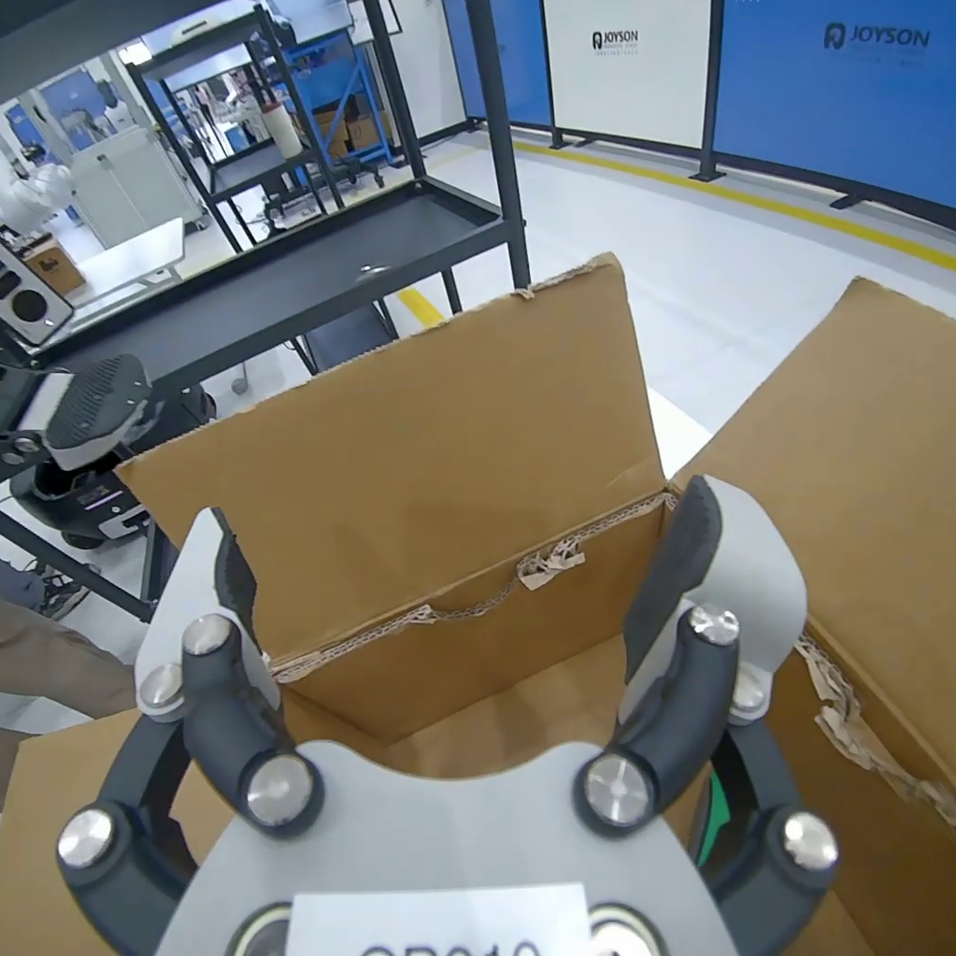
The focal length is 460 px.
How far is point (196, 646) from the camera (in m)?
0.076
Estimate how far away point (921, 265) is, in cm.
137.9
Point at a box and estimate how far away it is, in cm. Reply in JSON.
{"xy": [908, 450], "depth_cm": 15.7}
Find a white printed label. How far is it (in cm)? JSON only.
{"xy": [543, 920], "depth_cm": 4.9}
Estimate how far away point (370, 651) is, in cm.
23.5
